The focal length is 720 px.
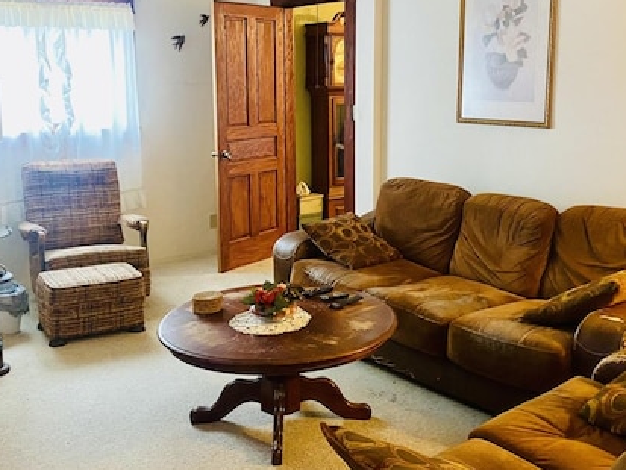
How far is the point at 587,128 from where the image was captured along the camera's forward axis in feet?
12.3

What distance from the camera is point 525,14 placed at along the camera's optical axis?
153 inches

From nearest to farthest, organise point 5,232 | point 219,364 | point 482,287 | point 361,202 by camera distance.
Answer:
point 219,364, point 482,287, point 5,232, point 361,202

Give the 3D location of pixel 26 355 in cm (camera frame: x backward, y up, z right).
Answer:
(-406, -67, -160)

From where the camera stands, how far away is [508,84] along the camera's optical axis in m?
4.04

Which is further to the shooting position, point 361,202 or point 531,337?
point 361,202

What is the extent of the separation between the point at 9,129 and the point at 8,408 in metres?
2.30

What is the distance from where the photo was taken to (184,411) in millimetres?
3359

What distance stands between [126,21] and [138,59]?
31 cm

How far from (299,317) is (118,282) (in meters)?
1.63

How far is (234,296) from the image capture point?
11.3ft

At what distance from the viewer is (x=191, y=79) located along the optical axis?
5.84m

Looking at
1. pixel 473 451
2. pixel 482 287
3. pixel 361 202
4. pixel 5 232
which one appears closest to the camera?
pixel 473 451

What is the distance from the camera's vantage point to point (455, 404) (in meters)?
3.40

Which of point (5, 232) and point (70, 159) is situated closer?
point (5, 232)

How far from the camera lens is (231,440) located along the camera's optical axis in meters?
3.08

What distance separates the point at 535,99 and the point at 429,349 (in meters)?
1.56

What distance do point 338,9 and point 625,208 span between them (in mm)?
3811

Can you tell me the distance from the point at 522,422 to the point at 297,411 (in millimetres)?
1228

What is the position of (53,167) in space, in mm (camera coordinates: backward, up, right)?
(-4915, 466, -1784)

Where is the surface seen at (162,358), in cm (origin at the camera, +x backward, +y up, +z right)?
(-399, -67, -82)

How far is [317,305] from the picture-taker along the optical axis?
3.28 m

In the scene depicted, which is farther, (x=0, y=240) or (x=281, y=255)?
(x=0, y=240)
